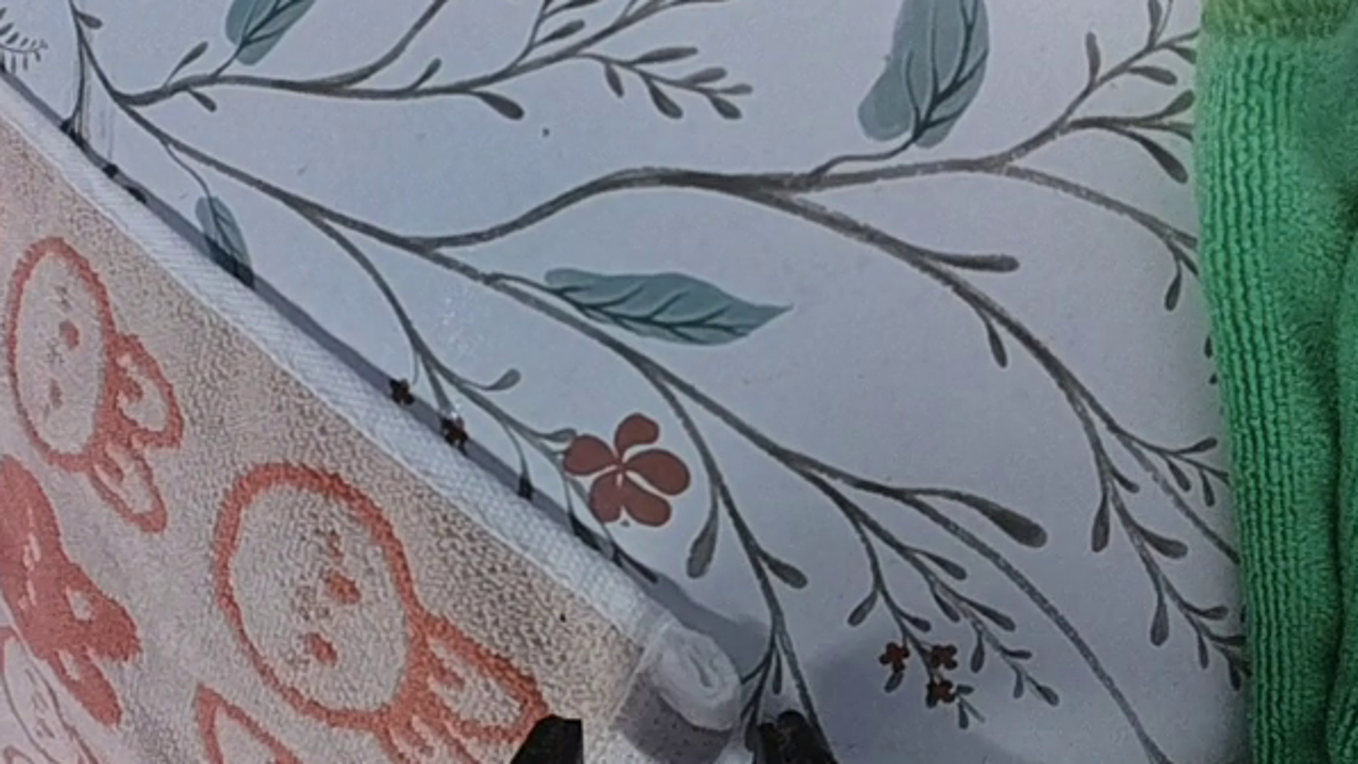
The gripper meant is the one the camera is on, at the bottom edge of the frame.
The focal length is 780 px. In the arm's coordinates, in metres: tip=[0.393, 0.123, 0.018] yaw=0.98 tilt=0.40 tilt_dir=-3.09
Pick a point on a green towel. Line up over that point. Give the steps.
Green towel: at (1288, 74)
Where the gripper would land: (680, 718)
Gap right in the image ≈ 0.066 m
Gap up in the image ≈ 0.081 m
Image right, in the arm's axes = (cos(yaw), sin(yaw)) = (cos(0.98), sin(0.98)) = (0.557, 0.830)
Image up, in the arm's axes = (-sin(yaw), cos(yaw)) = (-0.830, 0.557)
Move = gap right · image right + gap up · image up = 0.066 · (0.557, 0.830) + 0.081 · (-0.830, 0.557) = (-0.030, 0.100) m
New position = tip + move = (0.393, 0.123) + (-0.030, 0.100) = (0.363, 0.223) m
Length of the move = √((-0.030)² + 0.100²) = 0.104 m
Lined up to begin with (within 0.02 m)? 0.104 ≥ 0.02, so no
